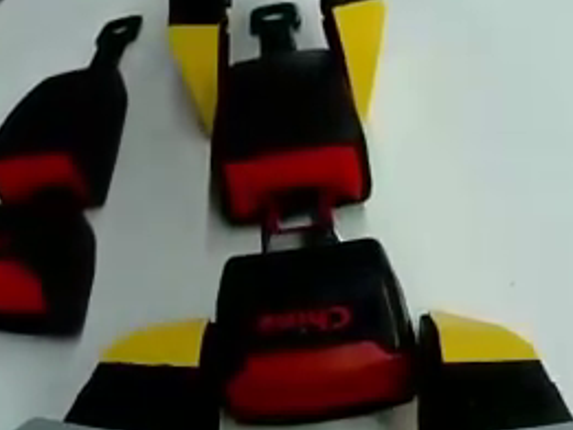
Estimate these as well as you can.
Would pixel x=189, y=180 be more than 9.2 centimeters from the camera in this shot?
Yes

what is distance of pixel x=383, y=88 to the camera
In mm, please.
I'd say 199 millimeters.

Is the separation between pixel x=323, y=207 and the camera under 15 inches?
Yes

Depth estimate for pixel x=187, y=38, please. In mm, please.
Roughly 169 millimeters from the viewpoint.

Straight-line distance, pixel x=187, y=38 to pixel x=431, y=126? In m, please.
Estimated: 0.104 meters.

